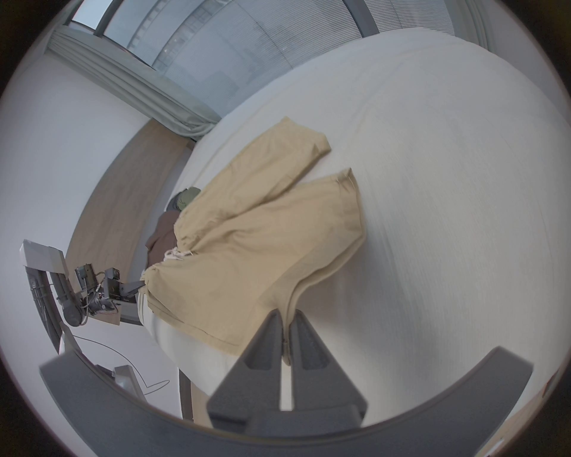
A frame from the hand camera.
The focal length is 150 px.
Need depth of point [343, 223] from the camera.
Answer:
Approx. 17.3 cm
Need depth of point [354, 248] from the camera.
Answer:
Approx. 15.0 cm
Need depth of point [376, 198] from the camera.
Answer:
Approx. 15.9 cm
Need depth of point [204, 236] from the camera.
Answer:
Approx. 30.8 cm
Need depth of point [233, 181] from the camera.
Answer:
Approx. 35.9 cm
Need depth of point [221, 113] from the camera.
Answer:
Approx. 107.0 cm
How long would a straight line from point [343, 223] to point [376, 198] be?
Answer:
Approx. 4.8 cm
